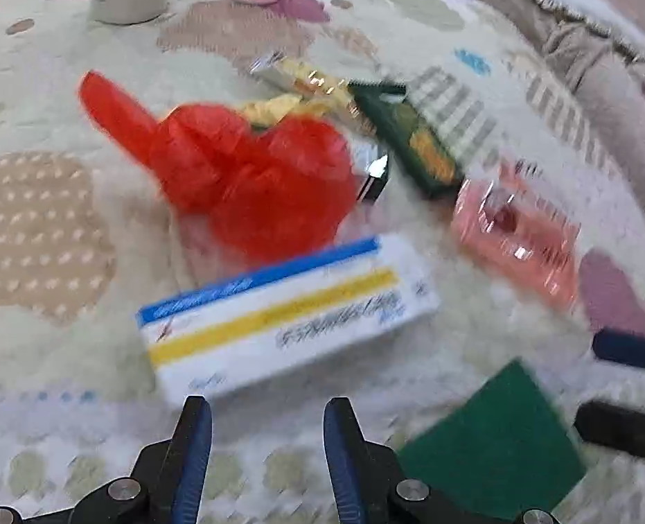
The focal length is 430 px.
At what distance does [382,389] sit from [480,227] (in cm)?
11.3

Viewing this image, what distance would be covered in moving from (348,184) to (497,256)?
10.6 centimetres

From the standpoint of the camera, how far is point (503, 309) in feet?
0.741

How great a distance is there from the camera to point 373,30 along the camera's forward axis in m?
0.350

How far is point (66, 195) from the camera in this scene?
18.7cm

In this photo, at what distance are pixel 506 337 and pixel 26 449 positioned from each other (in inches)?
9.35

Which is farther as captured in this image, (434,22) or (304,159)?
(434,22)

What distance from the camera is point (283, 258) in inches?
7.48

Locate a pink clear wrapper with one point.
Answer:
(513, 231)

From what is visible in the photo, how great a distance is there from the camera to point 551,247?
0.798ft

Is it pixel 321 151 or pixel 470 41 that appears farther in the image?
pixel 470 41

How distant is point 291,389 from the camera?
0.558ft

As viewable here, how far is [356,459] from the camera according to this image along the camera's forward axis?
0.292ft

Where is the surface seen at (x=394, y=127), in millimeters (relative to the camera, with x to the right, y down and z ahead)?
(45, -82, 250)

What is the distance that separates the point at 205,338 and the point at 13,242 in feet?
0.370

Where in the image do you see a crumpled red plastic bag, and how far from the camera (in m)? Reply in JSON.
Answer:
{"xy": [251, 168], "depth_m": 0.166}

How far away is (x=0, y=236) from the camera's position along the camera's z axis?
0.542ft

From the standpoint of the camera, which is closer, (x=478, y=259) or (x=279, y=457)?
(x=279, y=457)

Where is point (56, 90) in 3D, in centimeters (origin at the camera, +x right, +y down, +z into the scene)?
(-16.5, -11.7, 22.2)
